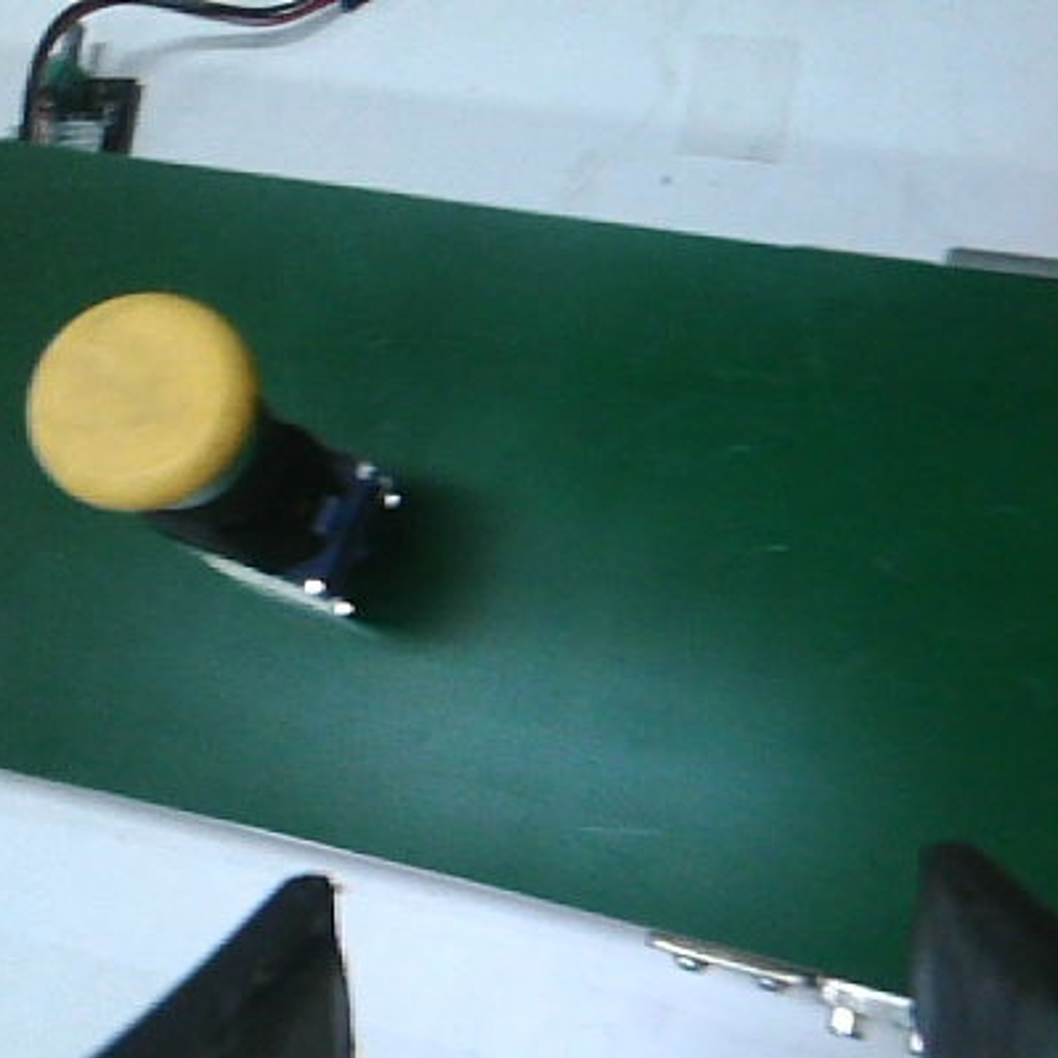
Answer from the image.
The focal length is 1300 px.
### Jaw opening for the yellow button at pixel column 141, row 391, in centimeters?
3.5

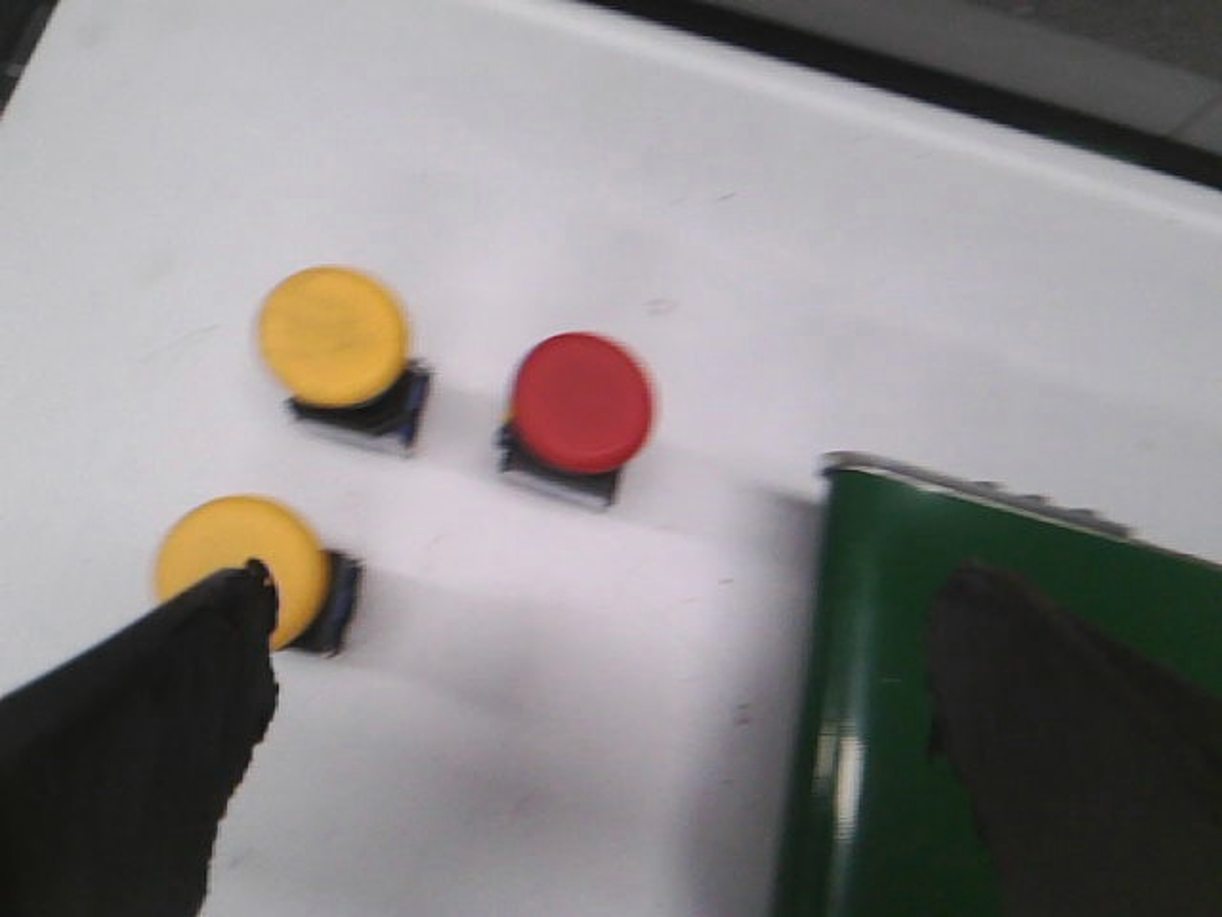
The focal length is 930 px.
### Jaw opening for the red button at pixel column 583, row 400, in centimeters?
3.6

